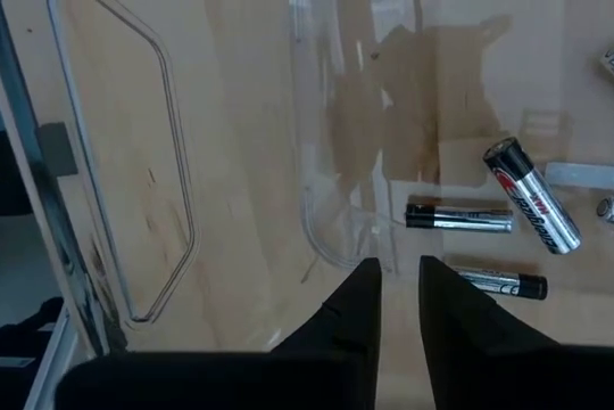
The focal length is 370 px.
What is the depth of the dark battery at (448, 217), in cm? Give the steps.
True span ≈ 4.2 cm
Opposite edges: (405, 215), (511, 222)
Span in the image = √((511 - 405)² + (222 - 215)²) = 106 px
Distance from the camera = focal length × true span / span in the image = 370 × 4.2 / 106 = 14.7 cm
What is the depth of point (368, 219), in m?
0.166
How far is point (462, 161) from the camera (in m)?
0.149
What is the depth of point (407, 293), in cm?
17.4
